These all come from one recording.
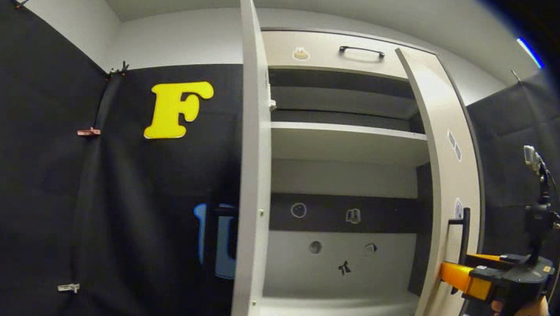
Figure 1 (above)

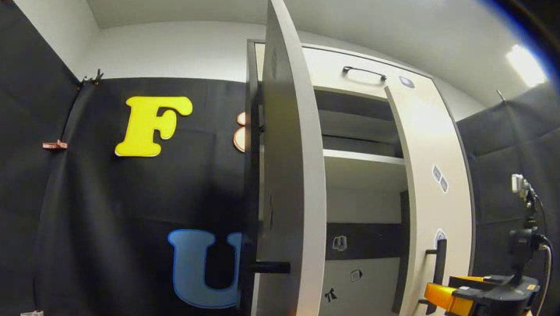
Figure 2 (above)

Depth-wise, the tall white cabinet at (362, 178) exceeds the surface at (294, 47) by 16.9 inches.
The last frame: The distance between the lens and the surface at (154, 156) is 34.4 inches.
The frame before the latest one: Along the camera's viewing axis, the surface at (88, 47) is 51.0 inches out.
